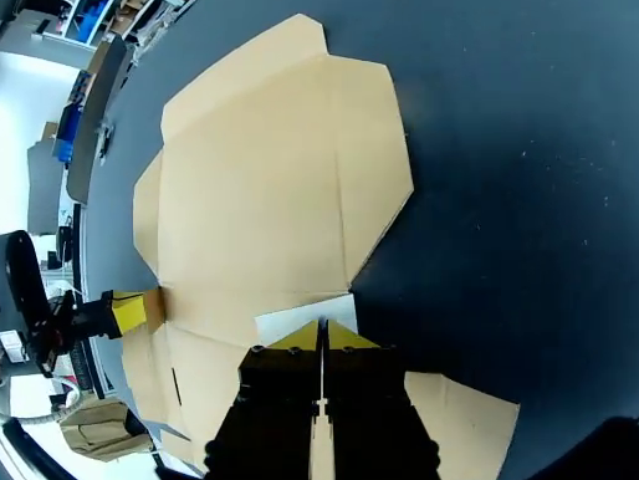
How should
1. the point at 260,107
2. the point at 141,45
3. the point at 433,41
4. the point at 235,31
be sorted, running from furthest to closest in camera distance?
the point at 141,45 → the point at 235,31 → the point at 260,107 → the point at 433,41

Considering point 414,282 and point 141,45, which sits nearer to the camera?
point 414,282

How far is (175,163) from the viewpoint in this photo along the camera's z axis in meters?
0.21

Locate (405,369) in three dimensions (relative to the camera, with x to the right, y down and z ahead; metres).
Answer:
(0.039, 0.060, 0.105)

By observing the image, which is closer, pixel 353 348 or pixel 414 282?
pixel 353 348

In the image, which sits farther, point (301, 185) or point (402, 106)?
point (301, 185)

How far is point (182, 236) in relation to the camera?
0.19 meters

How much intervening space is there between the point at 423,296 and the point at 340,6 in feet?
0.62

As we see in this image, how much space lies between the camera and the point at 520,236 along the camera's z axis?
0.08 meters

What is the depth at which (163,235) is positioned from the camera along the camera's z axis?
21.3 cm

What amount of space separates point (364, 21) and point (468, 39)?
6.5 cm

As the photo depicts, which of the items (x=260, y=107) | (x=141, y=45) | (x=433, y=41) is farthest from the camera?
(x=141, y=45)

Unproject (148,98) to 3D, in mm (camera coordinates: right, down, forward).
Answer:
(-252, -203, 281)

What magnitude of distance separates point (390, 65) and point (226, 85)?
132 mm

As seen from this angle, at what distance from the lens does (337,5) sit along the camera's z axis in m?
0.13

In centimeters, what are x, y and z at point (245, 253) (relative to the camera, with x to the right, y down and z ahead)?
(-4.5, 0.8, 15.5)

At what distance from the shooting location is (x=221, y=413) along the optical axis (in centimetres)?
17.1

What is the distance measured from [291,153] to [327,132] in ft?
0.08

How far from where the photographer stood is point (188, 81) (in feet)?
0.71

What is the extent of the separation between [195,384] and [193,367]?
0.061 ft

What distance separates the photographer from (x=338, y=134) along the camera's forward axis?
124mm

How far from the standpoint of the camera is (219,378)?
171 millimetres

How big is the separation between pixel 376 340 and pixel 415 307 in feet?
0.08
